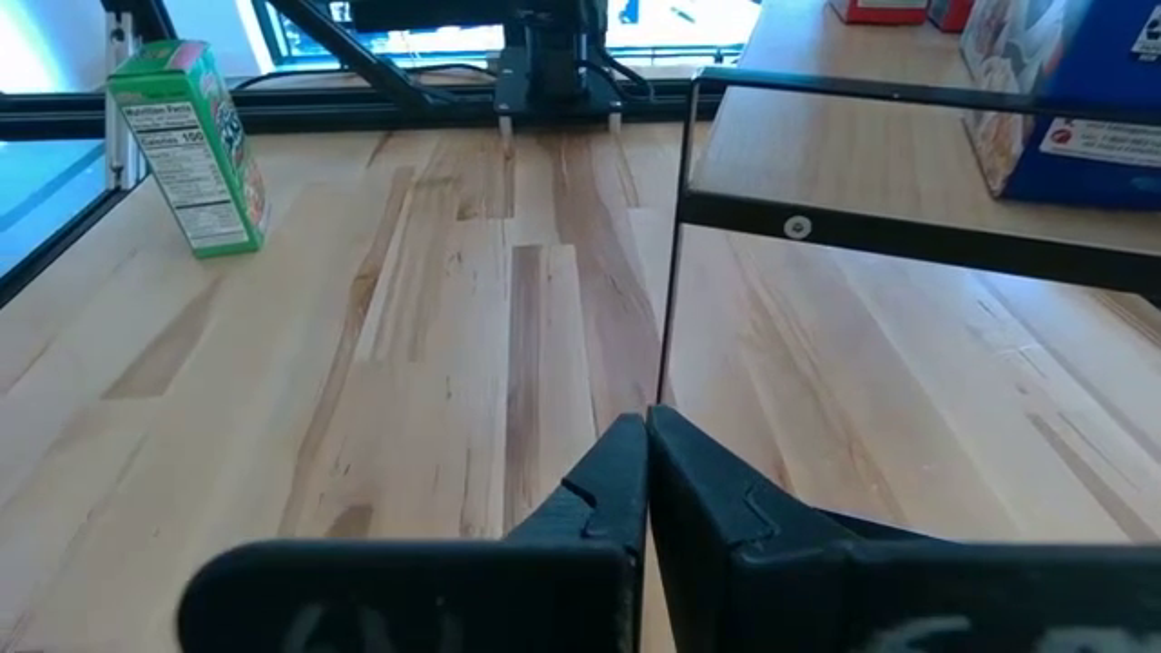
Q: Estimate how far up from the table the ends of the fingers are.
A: 14.3 cm
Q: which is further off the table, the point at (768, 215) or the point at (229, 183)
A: The point at (768, 215)
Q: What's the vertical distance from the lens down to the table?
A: 22.8 cm
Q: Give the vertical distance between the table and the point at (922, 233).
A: 14.3 cm
